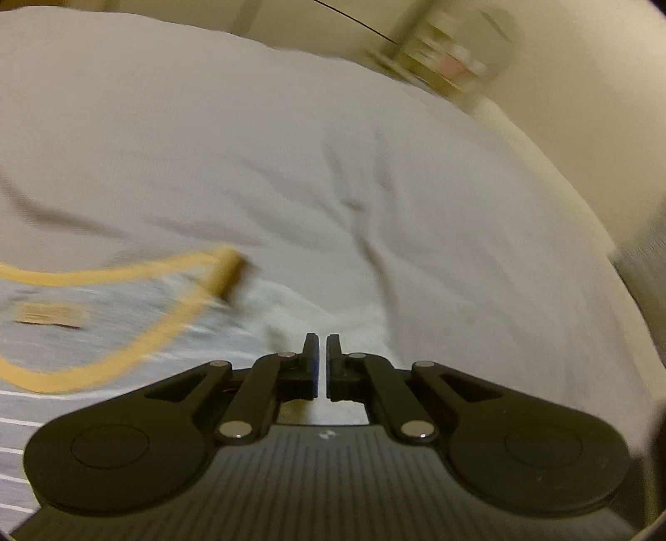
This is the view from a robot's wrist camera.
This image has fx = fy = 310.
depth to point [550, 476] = 3.9 cm
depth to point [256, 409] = 6.9 cm
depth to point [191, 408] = 6.6 cm
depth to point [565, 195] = 74.8 cm
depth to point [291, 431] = 6.3 cm
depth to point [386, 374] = 9.1 cm
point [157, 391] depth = 7.2 cm
